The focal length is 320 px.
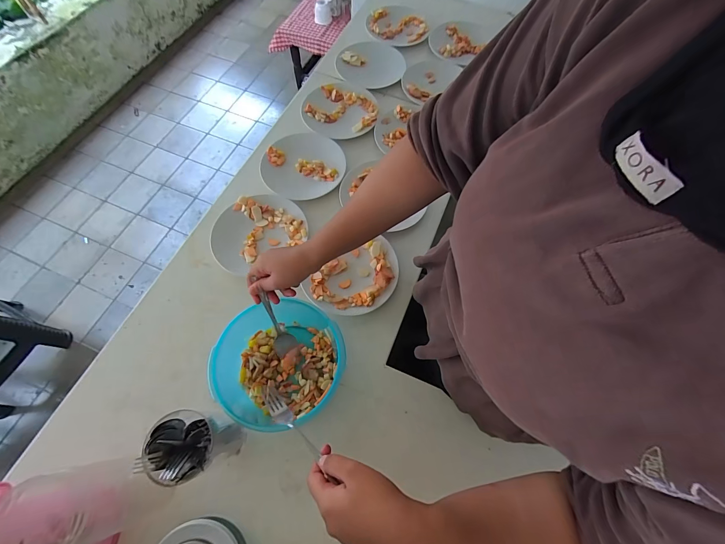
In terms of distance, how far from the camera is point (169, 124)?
1808mm

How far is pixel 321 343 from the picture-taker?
59.0cm

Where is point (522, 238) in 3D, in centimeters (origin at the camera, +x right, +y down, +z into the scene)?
(11.1, -2.3, 22.1)

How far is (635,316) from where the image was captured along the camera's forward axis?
0.566 feet

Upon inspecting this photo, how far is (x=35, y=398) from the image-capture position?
49.08 inches

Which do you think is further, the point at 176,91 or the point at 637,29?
the point at 176,91

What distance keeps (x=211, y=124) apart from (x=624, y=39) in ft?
6.875

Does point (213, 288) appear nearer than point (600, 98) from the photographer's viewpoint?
No

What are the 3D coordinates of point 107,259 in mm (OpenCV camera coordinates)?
(-1170, -57, 1453)

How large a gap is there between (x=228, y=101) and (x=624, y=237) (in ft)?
7.477

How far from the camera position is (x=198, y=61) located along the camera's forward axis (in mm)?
2045

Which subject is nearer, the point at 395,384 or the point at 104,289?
the point at 395,384

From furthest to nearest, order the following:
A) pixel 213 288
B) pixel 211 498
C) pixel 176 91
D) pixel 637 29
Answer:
pixel 176 91, pixel 213 288, pixel 211 498, pixel 637 29

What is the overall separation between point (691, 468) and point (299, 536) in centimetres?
52.5

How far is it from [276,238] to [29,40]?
1.785 meters

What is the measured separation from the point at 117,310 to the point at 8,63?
1.182m

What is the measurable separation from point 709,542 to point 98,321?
1760 millimetres

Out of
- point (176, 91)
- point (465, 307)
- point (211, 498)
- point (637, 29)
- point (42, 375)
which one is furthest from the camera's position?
point (176, 91)

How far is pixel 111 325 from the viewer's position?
134.3 centimetres

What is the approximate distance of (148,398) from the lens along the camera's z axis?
57.3 cm

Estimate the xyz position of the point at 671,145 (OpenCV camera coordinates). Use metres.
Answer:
(0.155, -0.063, 0.159)

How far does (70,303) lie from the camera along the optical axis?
4.469 feet

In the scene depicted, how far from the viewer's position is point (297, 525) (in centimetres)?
49.1
